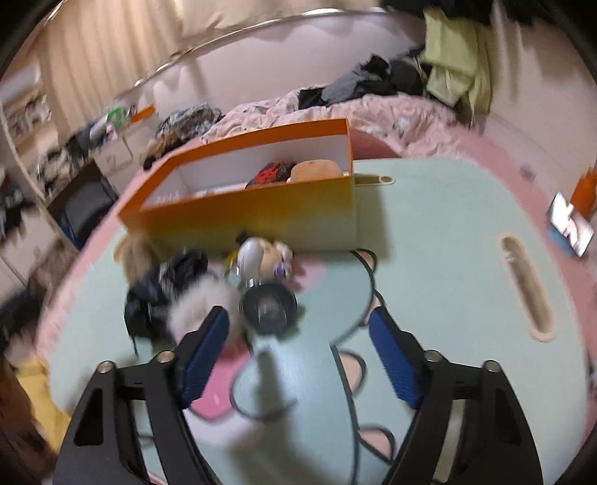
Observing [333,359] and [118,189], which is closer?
[333,359]

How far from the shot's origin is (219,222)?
0.168 meters

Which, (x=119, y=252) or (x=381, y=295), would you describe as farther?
(x=119, y=252)

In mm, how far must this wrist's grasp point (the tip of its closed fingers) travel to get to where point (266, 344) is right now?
33

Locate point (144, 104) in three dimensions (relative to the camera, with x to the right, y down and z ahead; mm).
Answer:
(-1103, -1054, 1133)

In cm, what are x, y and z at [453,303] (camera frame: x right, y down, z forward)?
(10.4, 3.5, 12.4)

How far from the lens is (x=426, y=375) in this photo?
60mm

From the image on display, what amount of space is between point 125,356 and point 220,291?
12.5 centimetres

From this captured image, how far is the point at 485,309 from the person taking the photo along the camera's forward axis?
113 mm

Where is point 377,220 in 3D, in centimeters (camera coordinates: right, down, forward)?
(7.1, -2.6, 19.2)

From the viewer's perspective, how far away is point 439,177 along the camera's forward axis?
0.710 feet

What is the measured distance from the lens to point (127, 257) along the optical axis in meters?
0.177

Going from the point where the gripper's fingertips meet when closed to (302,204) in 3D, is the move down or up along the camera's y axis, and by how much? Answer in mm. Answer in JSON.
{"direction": "up", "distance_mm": 66}

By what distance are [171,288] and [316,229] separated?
111 mm

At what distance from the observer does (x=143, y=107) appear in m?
1.147

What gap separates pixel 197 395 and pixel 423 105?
102.0 centimetres

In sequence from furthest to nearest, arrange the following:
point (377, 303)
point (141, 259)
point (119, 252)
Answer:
point (119, 252) → point (141, 259) → point (377, 303)

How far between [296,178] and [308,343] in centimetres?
15.0

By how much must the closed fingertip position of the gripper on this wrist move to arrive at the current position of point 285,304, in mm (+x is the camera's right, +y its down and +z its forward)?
(-8, -4, 9)

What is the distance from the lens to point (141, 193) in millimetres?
223

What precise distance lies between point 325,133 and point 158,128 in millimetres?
1560

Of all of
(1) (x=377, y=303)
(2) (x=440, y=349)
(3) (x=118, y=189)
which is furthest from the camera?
(3) (x=118, y=189)

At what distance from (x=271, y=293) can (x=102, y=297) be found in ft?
0.790

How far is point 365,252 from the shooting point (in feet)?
0.564

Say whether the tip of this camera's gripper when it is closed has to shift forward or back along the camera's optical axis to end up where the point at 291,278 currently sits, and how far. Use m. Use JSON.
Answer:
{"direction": "forward", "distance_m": 0.041}

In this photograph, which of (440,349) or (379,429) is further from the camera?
(440,349)

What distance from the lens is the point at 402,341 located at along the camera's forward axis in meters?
0.076
